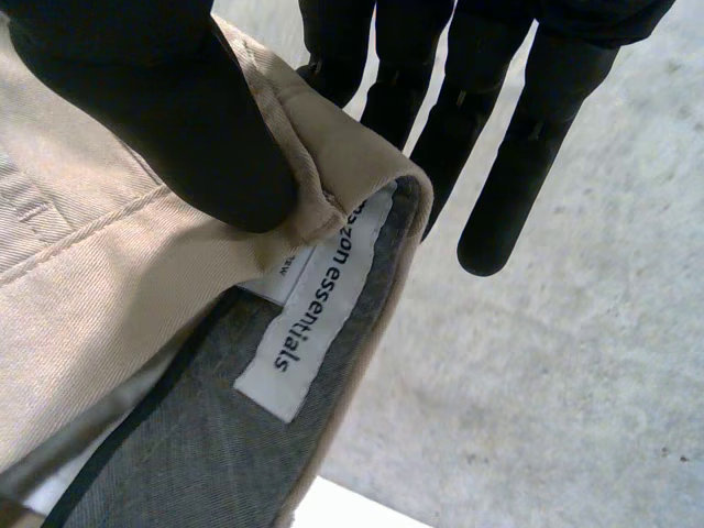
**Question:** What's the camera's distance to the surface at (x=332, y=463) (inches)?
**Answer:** 23.3 in

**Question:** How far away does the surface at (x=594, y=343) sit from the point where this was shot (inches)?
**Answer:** 20.6 in

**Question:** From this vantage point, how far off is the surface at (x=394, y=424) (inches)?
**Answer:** 22.5 in

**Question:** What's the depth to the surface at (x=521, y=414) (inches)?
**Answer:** 21.4 in

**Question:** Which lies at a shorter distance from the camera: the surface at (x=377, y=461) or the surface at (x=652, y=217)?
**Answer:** the surface at (x=652, y=217)

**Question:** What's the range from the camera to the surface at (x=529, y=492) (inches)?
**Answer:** 21.5 in

